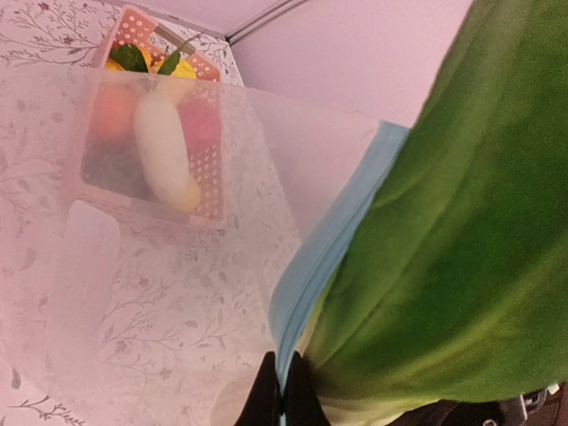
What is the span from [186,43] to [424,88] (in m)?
0.50

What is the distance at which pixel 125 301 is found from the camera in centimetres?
28.5

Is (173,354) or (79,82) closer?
(173,354)

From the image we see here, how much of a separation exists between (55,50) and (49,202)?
220mm

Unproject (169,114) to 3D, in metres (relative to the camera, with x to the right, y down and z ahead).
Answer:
(-0.144, -0.122, 0.358)

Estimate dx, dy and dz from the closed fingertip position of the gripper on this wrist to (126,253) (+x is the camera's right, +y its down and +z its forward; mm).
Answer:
(-172, -3, 210)

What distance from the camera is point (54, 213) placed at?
0.864 feet

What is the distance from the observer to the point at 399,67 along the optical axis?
0.60 m

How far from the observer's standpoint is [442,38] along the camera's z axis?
541 mm

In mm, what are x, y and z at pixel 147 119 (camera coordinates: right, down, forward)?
(-165, -111, 340)

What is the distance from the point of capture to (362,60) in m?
0.64

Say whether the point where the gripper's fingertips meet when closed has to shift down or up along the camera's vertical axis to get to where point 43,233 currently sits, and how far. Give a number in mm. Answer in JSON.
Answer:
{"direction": "up", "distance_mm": 26}

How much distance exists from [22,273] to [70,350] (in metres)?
0.09

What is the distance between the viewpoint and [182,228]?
34.3 centimetres

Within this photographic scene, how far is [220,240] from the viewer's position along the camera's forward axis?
1.202 feet

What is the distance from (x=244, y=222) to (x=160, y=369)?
207mm

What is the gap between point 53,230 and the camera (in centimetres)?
25.8

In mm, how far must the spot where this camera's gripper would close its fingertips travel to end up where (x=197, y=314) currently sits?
261

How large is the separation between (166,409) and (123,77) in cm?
41.2

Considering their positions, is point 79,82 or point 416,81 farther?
point 416,81

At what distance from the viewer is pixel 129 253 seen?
306 mm

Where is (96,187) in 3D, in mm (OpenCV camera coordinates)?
(-206, -24, 295)

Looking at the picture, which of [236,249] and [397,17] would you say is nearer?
[236,249]

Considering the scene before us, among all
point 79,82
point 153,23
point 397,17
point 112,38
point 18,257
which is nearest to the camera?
point 18,257

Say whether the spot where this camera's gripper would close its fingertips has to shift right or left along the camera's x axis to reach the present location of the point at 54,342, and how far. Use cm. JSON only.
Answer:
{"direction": "left", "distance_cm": 22.4}

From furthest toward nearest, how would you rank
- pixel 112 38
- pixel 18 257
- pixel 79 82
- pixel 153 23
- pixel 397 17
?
pixel 397 17 → pixel 153 23 → pixel 79 82 → pixel 112 38 → pixel 18 257

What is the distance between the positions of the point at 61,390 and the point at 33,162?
24.5 cm
